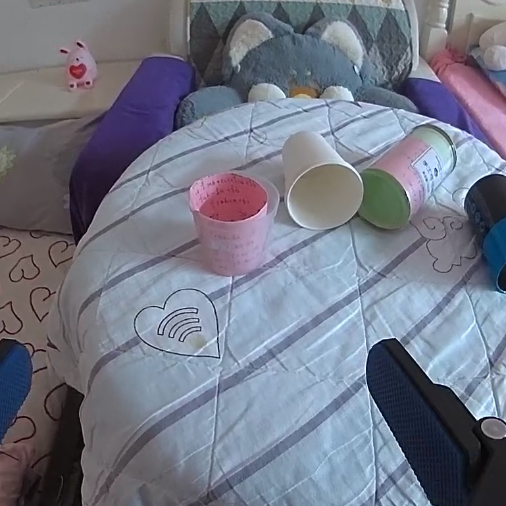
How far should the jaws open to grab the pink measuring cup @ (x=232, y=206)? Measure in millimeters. Somewhere near 62 mm.
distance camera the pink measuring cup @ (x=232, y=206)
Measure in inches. I'd say 13.9 in.
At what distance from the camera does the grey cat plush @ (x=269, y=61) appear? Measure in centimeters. 97.6 cm, roughly.
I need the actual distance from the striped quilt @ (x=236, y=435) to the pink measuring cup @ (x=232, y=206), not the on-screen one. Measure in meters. They're about 0.192 m apart.
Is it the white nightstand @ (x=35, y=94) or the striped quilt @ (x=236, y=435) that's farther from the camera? The white nightstand is further away.
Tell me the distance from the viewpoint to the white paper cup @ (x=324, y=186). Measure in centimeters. I'd say 36.1 cm.
